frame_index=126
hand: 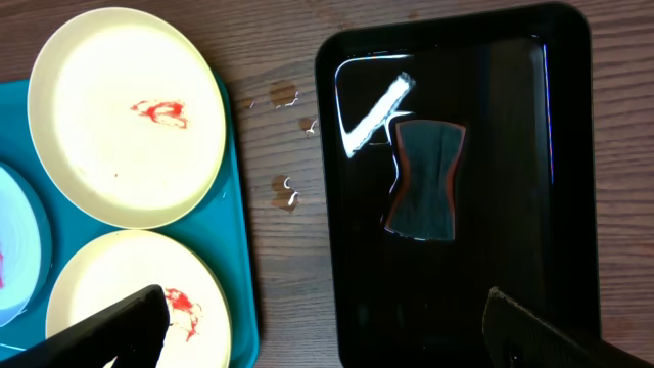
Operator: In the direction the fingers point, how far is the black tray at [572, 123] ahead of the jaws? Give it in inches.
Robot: About 6.5 in along the axis.
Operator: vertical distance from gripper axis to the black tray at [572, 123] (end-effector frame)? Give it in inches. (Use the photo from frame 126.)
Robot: Move 0.4 in up.
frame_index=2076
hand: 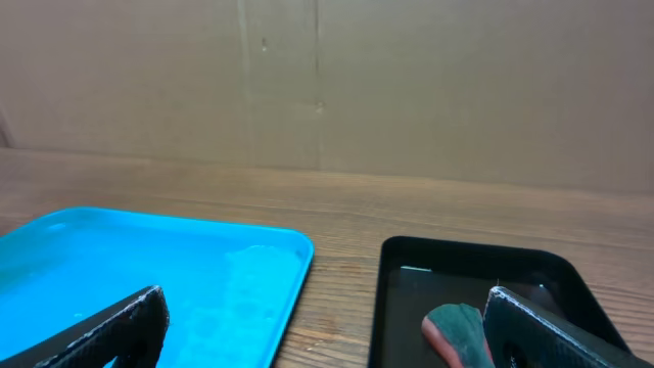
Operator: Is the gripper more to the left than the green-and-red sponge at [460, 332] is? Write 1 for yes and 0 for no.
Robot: 1
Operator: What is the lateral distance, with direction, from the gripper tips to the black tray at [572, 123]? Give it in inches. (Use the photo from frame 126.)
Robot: Probably 7.1 in right.
